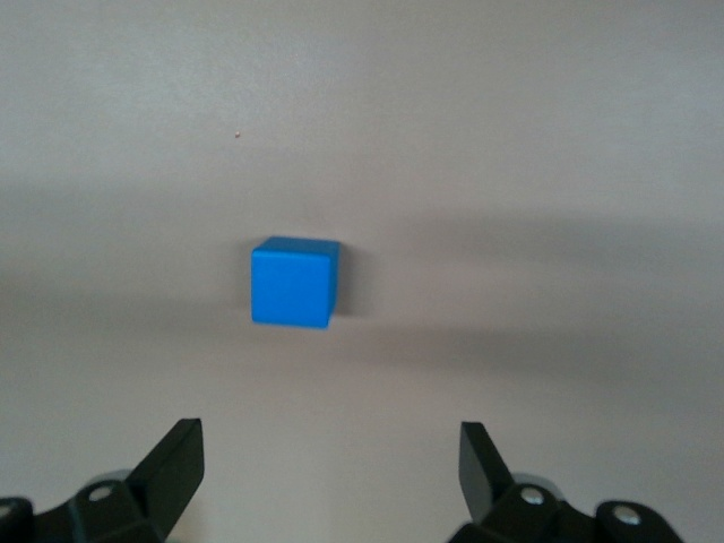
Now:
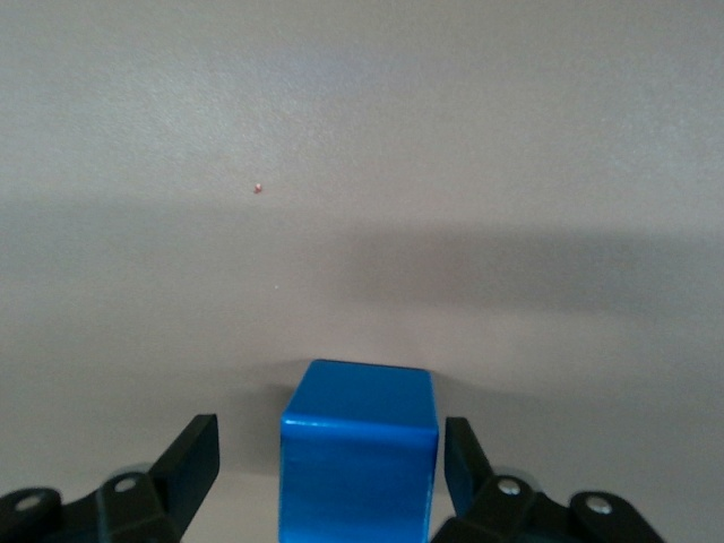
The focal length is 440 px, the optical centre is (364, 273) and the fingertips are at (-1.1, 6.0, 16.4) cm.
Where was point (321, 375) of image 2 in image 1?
[274, 240]
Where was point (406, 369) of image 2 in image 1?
[325, 241]
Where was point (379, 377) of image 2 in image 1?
[308, 242]
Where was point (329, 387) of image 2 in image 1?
[278, 244]
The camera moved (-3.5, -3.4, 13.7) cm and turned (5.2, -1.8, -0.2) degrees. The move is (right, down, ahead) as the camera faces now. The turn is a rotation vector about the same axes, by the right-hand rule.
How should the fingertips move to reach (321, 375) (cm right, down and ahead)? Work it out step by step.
Match in image 1: (274, 240)
Lens distortion: small
Corrected for the turn = (274, 240) rotated by (-5.2, 1.8, 0.2) degrees = (289, 280)
Parallax in y = 280 - 375 = -95 px
Pixels from centre = 280 - 273 = 7 px
Depth = (focal length * move down - pixels from centre * move ahead) / parallax = (440 * (-3.4) - 7 * 13.7) / (-95) = (-1496 - 95.9) / (-95) = -1591.9 / (-95) = 16.8 cm
Right of the camera = (x - centre x) * depth / focal length = (321 - 364) * 16.8 / 440 = -1.6 cm
Down from the camera = (y - centre y) * depth / focal length = (375 - 273) * 16.8 / 440 = 3.9 cm
From the fingertips = (right, down, depth) - fingertips = (-1.6, 3.9, 16.8) - (-1.1, 6.0, 16.4) = (-0.5, -2.1, 0.4) cm
Would the fingertips close on that exact spot? no
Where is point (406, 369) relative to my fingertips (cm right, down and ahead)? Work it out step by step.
Match in image 1: (325, 241)
Lens distortion: small
Corrected for the turn = (325, 241) rotated by (-5.2, 1.8, 0.2) degrees = (339, 281)
Parallax in y = 281 - 369 = -88 px
Pixels from centre = 281 - 273 = 8 px
Depth = (focal length * move down - pixels from centre * move ahead) / parallax = (440 * (-3.4) - 8 * 13.7) / (-88) = (-1496 - 109.6) / (-88) = -1605.6 / (-88) = 18.2 cm
Right of the camera = (x - centre x) * depth / focal length = (406 - 364) * 18.2 / 440 = 1.7 cm
Down from the camera = (y - centre y) * depth / focal length = (369 - 273) * 18.2 / 440 = 4.0 cm
From the fingertips = (right, down, depth) - fingertips = (1.7, 4.0, 18.2) - (-1.1, 6.0, 16.4) = (2.8, -2.0, 1.8) cm
Would the fingertips close on that exact spot? no
